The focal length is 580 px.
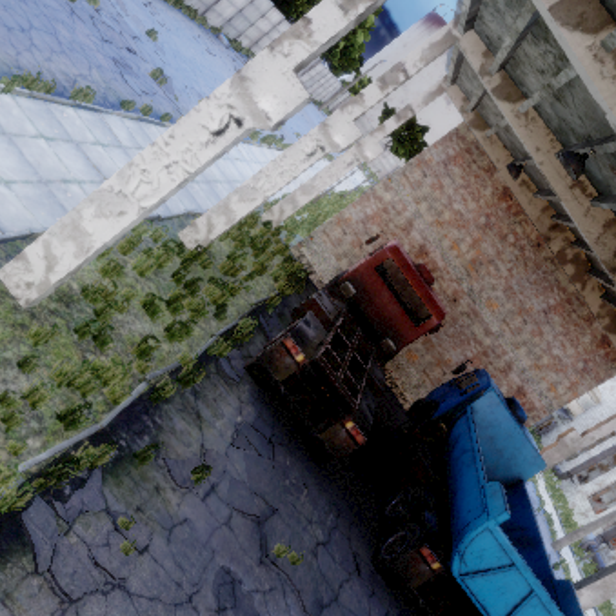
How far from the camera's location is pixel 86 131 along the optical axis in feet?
43.8

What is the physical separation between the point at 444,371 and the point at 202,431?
43.4ft

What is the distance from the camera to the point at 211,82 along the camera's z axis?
27.3 metres

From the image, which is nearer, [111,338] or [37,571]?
[37,571]

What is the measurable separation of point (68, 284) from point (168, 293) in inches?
105

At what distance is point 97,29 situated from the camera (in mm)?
18094

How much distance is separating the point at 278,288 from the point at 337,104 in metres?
67.4

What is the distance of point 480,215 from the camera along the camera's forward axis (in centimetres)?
1999

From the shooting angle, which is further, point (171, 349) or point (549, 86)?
point (171, 349)

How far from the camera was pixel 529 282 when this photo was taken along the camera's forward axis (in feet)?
66.0

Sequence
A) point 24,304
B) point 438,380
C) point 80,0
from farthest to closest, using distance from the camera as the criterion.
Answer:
1. point 438,380
2. point 80,0
3. point 24,304

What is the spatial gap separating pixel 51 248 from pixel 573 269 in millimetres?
16534

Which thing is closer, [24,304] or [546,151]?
[24,304]

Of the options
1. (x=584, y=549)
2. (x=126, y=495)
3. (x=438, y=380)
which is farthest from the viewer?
(x=584, y=549)

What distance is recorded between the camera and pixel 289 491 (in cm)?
1133

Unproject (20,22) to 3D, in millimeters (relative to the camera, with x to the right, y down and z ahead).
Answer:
(-6442, -6486, 13899)

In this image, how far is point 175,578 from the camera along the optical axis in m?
7.70

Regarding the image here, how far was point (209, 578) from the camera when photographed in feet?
26.9

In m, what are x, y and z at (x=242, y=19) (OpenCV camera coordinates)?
(-4.04, -18.69, 38.20)

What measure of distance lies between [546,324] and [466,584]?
1182 centimetres

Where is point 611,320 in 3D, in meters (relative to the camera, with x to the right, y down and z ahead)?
(10.48, 0.44, 19.11)

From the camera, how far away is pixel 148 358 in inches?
399

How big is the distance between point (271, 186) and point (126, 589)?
29.3ft
